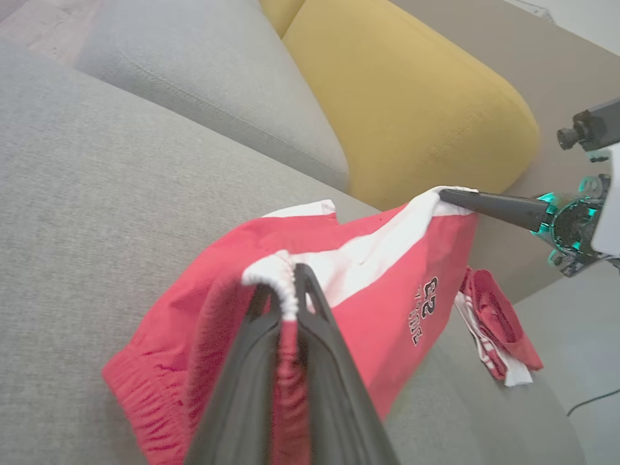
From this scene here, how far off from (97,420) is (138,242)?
0.108m

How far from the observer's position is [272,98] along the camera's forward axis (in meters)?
0.647

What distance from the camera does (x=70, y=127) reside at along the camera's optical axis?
233mm

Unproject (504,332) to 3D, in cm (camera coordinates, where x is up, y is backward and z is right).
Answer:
(-13.5, -43.1, 26.0)

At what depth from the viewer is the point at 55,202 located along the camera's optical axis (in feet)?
0.600

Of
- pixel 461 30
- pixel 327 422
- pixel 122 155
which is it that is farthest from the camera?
pixel 461 30

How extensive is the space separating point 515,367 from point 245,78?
658 millimetres

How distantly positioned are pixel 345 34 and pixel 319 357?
1.196m

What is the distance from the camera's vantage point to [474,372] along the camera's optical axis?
15.34 inches

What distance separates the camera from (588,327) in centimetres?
84.4

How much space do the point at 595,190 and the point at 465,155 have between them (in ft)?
1.598

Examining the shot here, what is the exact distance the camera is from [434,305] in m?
0.290

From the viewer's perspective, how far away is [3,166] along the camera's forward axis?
176mm

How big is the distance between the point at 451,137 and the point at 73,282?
0.701 meters

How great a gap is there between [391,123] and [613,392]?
0.850 meters

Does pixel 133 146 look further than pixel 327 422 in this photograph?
Yes

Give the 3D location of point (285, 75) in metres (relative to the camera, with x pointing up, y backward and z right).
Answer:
(0.406, -0.830, -0.065)

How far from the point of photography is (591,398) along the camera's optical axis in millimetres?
789

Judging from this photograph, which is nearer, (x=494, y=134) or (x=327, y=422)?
(x=327, y=422)

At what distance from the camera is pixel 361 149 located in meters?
0.830

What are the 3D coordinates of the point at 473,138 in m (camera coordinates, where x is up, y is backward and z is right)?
(0.192, -0.674, 0.332)

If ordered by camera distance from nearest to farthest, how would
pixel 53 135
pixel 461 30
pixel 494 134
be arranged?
pixel 53 135
pixel 494 134
pixel 461 30

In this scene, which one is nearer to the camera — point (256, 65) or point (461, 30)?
point (256, 65)
